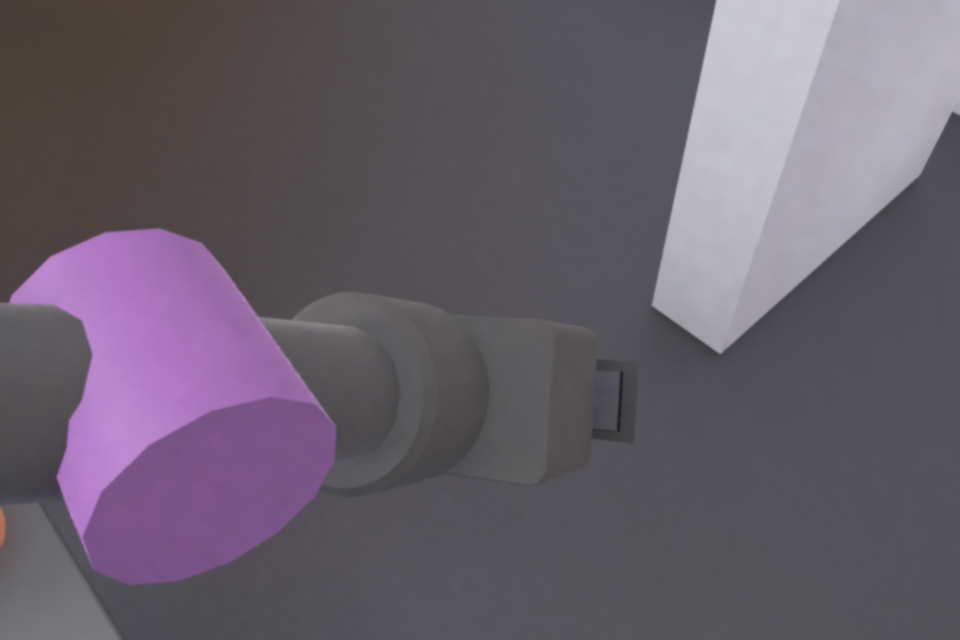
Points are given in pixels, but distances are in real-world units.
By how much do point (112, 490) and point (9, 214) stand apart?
2.033m

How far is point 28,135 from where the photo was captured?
2.070 m

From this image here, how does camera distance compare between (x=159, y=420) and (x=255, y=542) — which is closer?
(x=159, y=420)

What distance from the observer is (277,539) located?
1.354m

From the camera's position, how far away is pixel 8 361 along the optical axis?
0.153 meters

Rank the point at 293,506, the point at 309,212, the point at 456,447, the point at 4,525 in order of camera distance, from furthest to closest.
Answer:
the point at 309,212, the point at 4,525, the point at 456,447, the point at 293,506

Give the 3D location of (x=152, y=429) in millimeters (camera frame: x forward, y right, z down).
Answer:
(148, -60, 20)

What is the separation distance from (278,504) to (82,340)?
0.055 meters

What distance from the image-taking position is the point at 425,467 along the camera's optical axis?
0.251 metres

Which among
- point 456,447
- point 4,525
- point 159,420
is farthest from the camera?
point 4,525

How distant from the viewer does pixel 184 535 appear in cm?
17.0

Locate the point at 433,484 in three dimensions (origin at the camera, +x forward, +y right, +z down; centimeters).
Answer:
(141.1, -8.1, 28.6)

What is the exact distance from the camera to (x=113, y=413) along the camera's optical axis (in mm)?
152

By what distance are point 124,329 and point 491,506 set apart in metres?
1.262

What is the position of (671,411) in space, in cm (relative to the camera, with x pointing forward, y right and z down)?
(149.3, 35.3, 16.9)

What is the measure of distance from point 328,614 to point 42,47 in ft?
6.321

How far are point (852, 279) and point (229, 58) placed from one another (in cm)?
171.4

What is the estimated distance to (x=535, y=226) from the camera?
1811mm

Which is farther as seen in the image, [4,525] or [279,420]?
[4,525]

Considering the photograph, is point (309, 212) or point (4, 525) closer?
point (4, 525)

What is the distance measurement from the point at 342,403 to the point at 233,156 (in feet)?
6.297

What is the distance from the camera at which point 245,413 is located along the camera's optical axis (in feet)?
0.513

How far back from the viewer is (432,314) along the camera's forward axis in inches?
10.43
